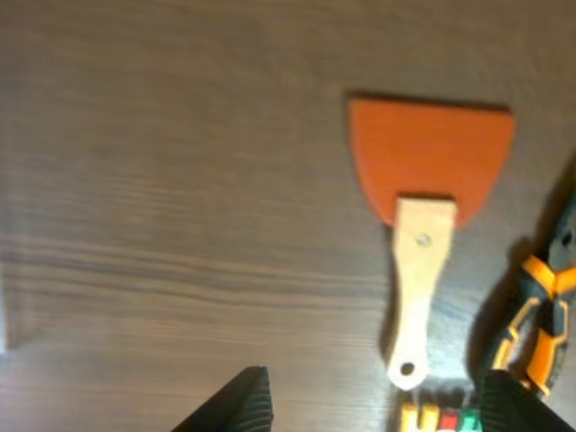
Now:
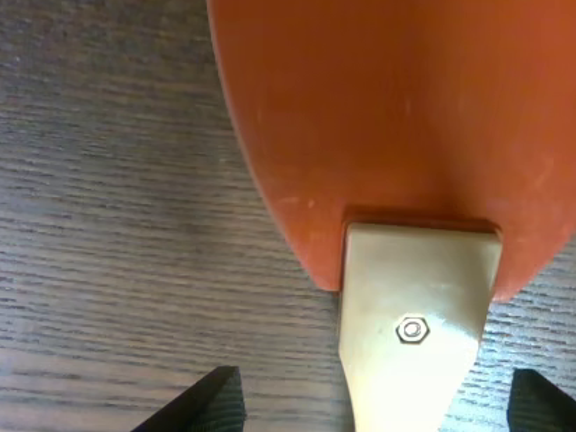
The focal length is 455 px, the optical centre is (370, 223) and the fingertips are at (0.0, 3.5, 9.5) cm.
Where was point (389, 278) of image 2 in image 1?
[414, 219]
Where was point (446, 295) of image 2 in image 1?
[437, 225]
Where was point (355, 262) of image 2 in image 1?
[401, 212]
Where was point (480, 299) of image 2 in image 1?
[450, 227]
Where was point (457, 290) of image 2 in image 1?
[441, 223]
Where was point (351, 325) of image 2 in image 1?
[399, 238]
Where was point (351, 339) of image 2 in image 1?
[399, 244]
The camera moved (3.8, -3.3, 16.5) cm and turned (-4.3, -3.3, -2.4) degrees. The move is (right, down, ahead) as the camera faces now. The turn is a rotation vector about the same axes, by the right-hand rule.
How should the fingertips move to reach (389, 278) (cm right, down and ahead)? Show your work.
In image 1: (414, 219)
Lens distortion: small
Corrected for the turn = (414, 219) rotated by (4.3, 3.3, 2.4) degrees = (442, 187)
Shift in y = 187 - 278 = -91 px
Pixels from centre = 187 - 223 = -36 px
Depth = (focal length * move down - pixels from centre * move ahead) / shift = (455 * (-3.3) - (-36) * 16.5) / (-91) = (-1501.5 - (-594)) / (-91) = -907.5 / (-91) = 10.0 cm
Right of the camera = (x - centre x) * depth / focal length = (389 - 370) * 10.0 / 455 = 0.4 cm
Down from the camera = (y - centre y) * depth / focal length = (278 - 223) * 10.0 / 455 = 1.2 cm
From the fingertips = (right, down, depth) - fingertips = (0.4, 1.2, 10.0) - (0.0, 3.5, 9.5) = (0.4, -2.3, 0.5) cm
Between the fingers? no
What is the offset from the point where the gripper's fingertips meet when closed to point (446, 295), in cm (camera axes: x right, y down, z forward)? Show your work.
In image 1: (437, 225)
Lens distortion: small
Corrected for the turn = (437, 225) rotated by (4.3, 3.3, 2.4) degrees = (465, 194)
Shift in y = 194 - 295 = -101 px
Pixels from centre = 194 - 223 = -29 px
Depth = (focal length * move down - pixels from centre * move ahead) / shift = (455 * (-3.3) - (-29) * 16.5) / (-101) = (-1501.5 - (-478.5)) / (-101) = -1023 / (-101) = 10.1 cm
Right of the camera = (x - centre x) * depth / focal length = (446 - 370) * 10.1 / 455 = 1.7 cm
Down from the camera = (y - centre y) * depth / focal length = (295 - 223) * 10.1 / 455 = 1.6 cm
From the fingertips = (right, down, depth) - fingertips = (1.7, 1.6, 10.1) - (0.0, 3.5, 9.5) = (1.7, -1.9, 0.6) cm
Between the fingers? maybe
